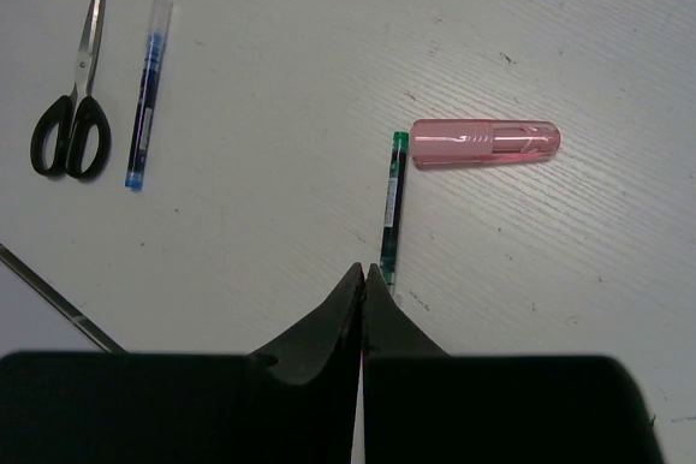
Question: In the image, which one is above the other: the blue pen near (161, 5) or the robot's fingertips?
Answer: the blue pen near (161, 5)

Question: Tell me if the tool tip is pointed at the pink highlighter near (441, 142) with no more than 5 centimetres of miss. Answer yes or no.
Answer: no

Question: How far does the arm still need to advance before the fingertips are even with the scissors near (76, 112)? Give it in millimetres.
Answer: 202 millimetres

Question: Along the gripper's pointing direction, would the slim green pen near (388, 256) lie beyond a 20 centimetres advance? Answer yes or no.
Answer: no

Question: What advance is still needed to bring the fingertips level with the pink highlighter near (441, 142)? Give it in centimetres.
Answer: 12.7 centimetres

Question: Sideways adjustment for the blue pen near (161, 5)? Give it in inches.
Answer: 6.3 inches to the left

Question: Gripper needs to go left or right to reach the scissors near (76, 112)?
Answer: left

